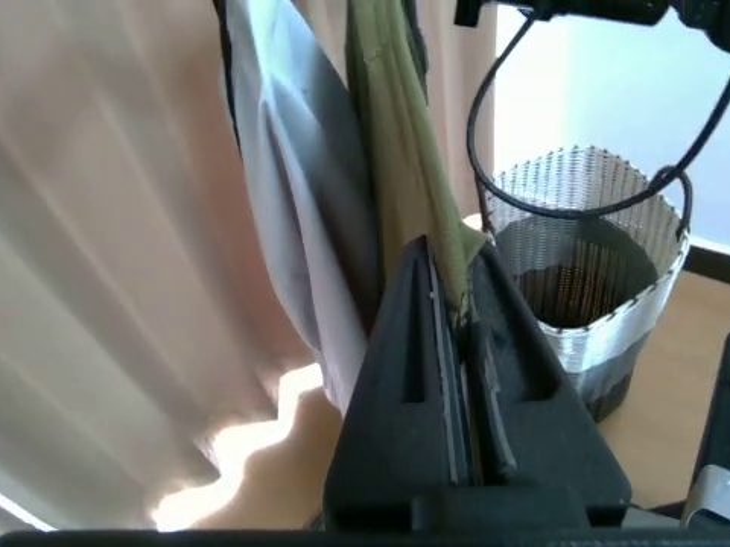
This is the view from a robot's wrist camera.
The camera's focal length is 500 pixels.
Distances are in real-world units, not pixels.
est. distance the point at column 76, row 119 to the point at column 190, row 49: 0.175m
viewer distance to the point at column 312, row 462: 1.057m
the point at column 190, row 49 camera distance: 0.690m
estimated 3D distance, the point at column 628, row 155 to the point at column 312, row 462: 1.105m
